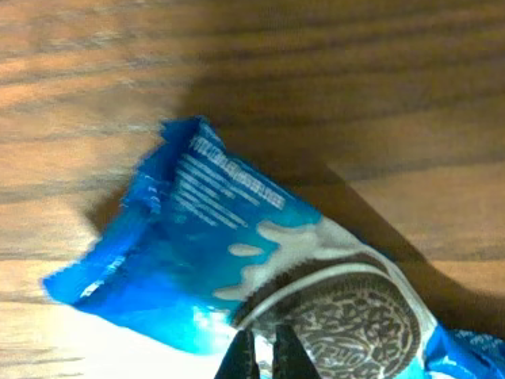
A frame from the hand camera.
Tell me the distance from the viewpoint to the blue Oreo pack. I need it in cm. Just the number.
10.2
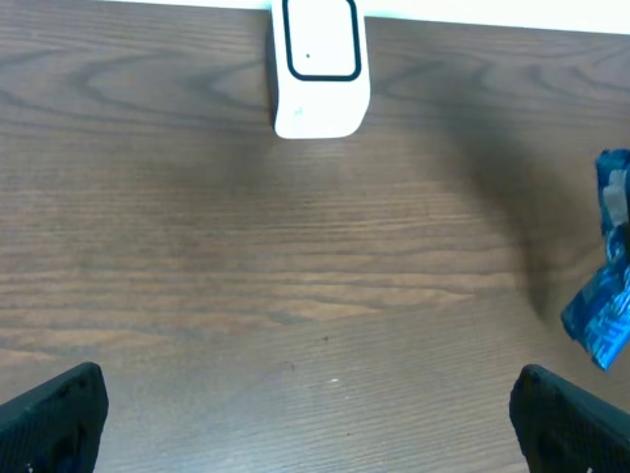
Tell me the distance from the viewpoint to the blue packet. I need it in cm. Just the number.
32.7
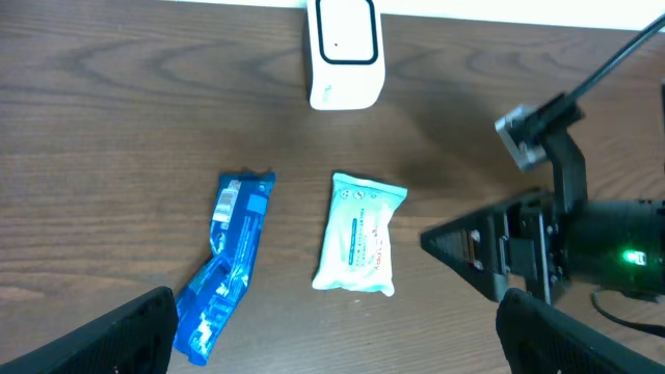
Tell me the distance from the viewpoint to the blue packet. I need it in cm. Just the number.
30.5
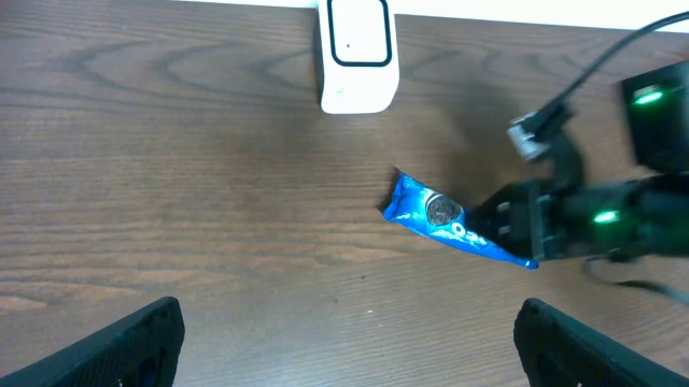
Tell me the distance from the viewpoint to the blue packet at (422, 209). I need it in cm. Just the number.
38.7
